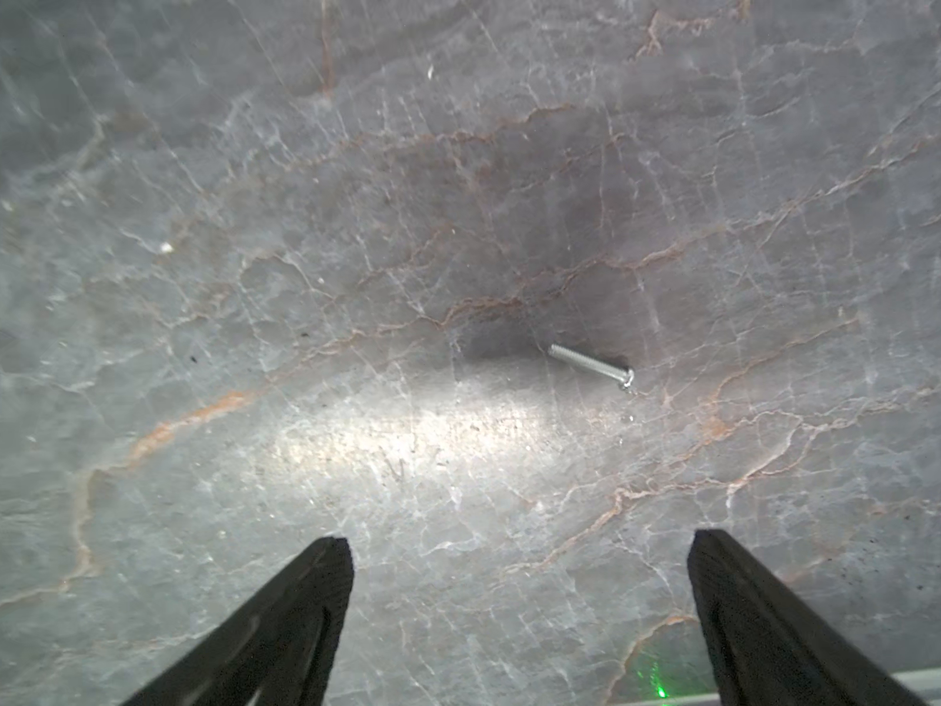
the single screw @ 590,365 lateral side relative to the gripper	right
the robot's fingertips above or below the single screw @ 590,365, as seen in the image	below
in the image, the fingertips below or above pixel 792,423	below
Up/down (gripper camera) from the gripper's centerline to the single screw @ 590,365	up
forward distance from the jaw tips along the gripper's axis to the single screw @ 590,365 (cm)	6.8
